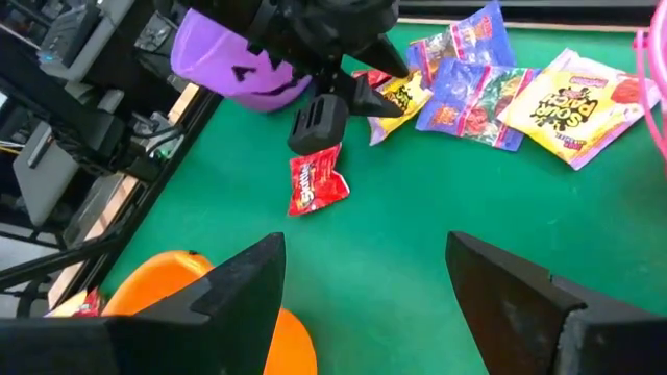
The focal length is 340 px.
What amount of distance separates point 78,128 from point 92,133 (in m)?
0.020

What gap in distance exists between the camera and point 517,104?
0.278m

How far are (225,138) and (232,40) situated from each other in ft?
0.769

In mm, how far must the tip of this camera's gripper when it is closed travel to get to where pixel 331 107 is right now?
156

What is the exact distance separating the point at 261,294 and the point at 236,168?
43.9cm

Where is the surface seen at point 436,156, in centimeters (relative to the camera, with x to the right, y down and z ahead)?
(9.0, -3.0, 31.4)

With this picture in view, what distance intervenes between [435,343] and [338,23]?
0.800 ft

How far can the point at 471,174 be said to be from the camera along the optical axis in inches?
11.34

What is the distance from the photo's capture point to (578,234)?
0.748ft

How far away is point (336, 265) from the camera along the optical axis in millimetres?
329

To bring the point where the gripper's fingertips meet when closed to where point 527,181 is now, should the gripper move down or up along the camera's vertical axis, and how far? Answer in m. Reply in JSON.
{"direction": "up", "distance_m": 0.024}

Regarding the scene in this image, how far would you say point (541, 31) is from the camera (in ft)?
0.995

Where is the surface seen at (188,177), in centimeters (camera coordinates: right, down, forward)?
(-25.4, -1.9, 57.0)

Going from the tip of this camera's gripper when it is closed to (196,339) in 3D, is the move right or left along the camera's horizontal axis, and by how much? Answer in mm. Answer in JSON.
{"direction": "left", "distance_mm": 33}

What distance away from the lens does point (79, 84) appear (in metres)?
0.846

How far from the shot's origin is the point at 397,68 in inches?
12.81

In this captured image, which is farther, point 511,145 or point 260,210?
point 260,210

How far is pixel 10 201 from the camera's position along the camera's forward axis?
8.540 feet

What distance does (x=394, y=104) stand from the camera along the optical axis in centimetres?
30.7

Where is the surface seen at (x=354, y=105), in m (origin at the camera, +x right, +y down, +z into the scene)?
(0.012, -0.066, 0.269)

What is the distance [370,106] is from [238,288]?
245 millimetres

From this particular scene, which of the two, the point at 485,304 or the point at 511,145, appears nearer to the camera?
the point at 485,304

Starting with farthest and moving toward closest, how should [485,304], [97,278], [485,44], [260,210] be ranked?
[97,278]
[260,210]
[485,44]
[485,304]

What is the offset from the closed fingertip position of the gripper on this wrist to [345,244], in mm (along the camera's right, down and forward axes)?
(-4, 36, 223)

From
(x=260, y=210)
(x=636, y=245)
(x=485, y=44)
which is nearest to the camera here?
(x=636, y=245)

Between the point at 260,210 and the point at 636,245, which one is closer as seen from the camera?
the point at 636,245

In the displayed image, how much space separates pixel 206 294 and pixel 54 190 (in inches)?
37.99
